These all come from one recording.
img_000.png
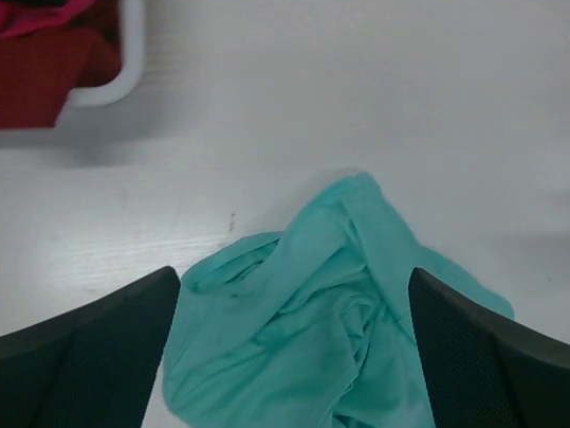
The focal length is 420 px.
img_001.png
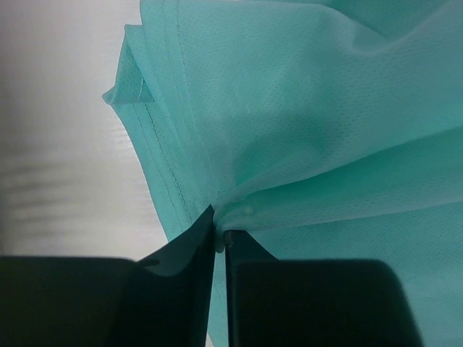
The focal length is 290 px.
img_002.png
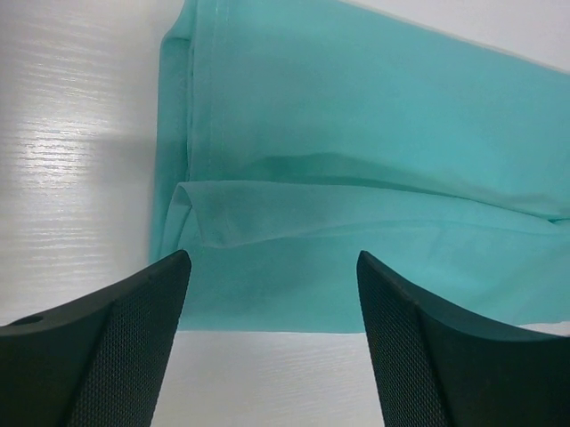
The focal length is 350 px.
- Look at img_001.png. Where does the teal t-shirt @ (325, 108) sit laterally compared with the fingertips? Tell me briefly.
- Roughly 4.5 centimetres right.
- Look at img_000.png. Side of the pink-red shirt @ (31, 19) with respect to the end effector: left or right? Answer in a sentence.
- I'd say left.
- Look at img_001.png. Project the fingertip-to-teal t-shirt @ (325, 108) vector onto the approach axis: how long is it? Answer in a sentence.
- The teal t-shirt @ (325, 108) is 1.4 centimetres ahead.
